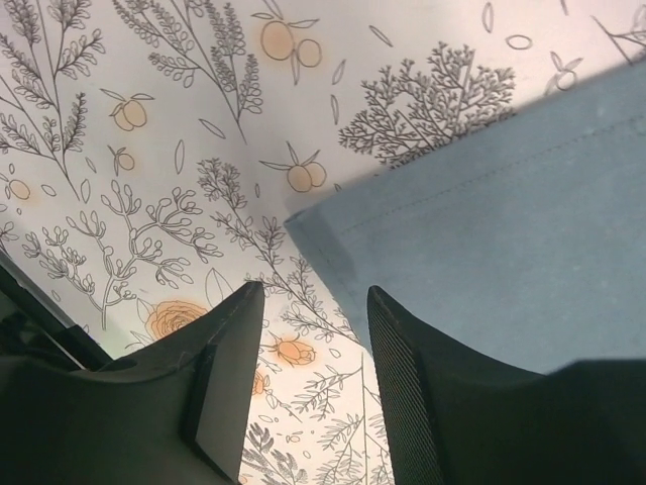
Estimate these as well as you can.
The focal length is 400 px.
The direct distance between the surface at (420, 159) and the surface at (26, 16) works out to 14 cm.
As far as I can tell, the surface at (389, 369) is 10 cm from the camera.
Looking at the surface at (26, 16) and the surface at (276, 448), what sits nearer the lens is the surface at (26, 16).
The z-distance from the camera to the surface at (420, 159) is 14 cm.
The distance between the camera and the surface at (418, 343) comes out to 9 cm.
